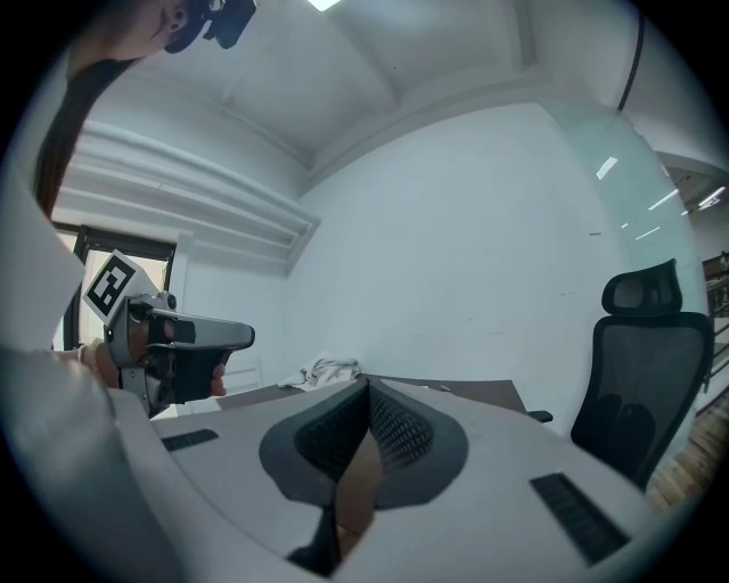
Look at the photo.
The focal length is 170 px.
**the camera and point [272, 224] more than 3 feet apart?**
yes

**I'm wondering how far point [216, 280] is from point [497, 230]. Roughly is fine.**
That's roughly 7 feet.

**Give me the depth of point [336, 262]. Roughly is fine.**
The camera is 5 feet from point [336, 262].

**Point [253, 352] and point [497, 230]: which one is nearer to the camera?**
It's point [497, 230].

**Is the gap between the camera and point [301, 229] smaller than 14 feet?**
yes

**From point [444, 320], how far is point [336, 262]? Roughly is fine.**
Straight line: 3 feet.

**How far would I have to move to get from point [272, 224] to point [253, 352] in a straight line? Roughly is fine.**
Roughly 4 feet.

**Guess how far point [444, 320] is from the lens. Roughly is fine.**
Around 3 feet.

